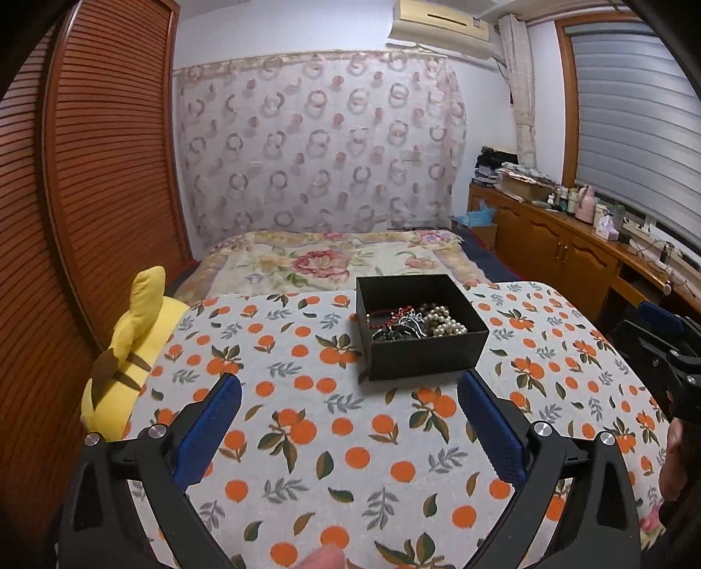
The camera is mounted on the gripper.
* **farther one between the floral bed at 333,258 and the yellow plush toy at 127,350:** floral bed
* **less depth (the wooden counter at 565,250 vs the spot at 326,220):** wooden counter at 565,250
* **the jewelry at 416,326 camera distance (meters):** 0.330
